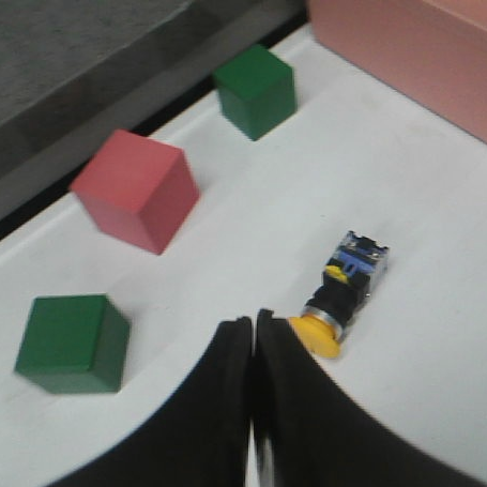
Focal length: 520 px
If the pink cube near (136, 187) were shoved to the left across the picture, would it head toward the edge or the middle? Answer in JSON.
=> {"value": "the edge"}
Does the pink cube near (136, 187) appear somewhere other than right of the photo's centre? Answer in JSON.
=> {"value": "yes"}
